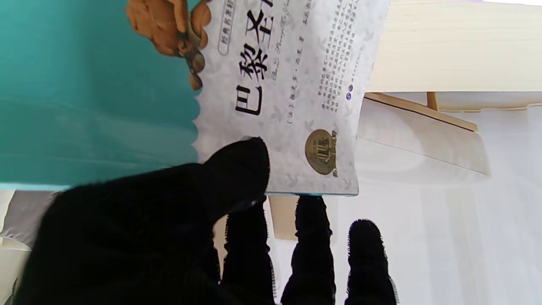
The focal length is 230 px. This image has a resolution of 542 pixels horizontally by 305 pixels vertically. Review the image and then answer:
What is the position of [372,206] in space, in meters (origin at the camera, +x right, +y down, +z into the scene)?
(0.215, 0.093, 0.437)

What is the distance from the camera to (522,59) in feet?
1.052

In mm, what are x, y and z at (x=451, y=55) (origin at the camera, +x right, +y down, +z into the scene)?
(277, -147, 330)

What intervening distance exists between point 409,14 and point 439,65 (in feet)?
0.412

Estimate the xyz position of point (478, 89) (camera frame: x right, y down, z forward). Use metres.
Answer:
(0.381, -0.118, 0.395)

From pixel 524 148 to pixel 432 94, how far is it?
211 millimetres

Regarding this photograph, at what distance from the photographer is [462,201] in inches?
17.03

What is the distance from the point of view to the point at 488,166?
45.3cm

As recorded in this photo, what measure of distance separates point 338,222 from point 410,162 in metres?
0.194

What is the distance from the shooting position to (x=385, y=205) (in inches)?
17.20

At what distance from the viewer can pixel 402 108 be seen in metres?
0.497

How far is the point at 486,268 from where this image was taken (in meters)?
0.390

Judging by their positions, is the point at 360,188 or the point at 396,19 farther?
the point at 360,188

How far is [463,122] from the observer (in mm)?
484

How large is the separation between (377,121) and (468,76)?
16.1 cm

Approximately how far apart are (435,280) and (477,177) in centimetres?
21.9

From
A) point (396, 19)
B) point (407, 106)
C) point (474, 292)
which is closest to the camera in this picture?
point (396, 19)

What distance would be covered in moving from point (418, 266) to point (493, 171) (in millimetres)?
251

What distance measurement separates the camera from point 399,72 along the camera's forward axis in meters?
0.378

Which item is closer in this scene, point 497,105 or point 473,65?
point 473,65

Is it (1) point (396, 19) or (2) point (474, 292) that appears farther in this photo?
(2) point (474, 292)

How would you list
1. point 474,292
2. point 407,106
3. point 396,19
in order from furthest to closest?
point 407,106 > point 474,292 > point 396,19

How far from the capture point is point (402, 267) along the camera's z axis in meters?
0.398
